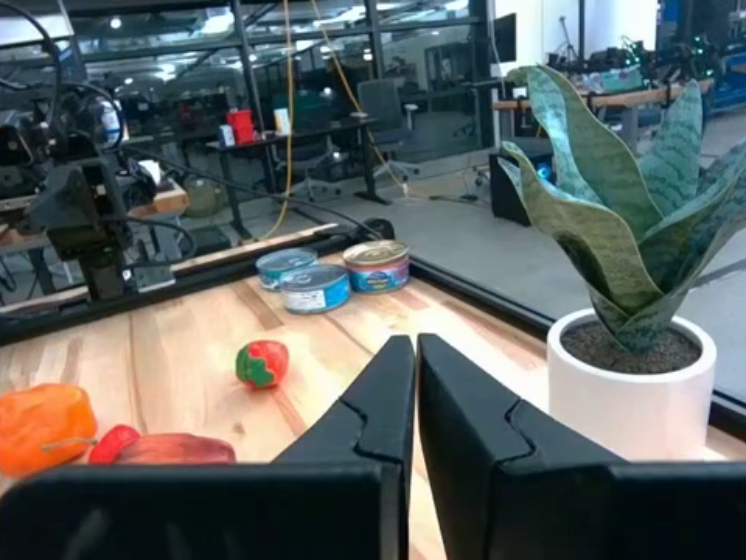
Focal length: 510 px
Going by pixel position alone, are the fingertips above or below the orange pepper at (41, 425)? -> Above.
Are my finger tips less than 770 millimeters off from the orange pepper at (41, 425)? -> Yes.
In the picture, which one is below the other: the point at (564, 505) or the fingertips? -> The point at (564, 505).
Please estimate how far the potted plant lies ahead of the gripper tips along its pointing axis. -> 159 millimeters.
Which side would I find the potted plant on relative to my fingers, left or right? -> Right.
